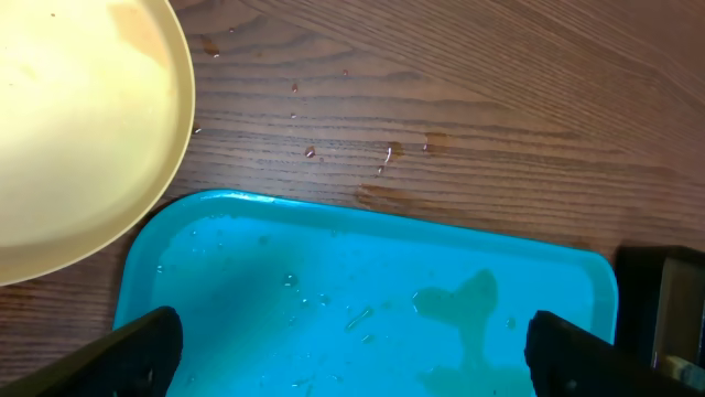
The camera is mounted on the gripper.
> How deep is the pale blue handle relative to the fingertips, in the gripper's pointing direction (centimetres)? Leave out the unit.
can't see any pale blue handle
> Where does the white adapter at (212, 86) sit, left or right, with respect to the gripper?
white adapter not visible
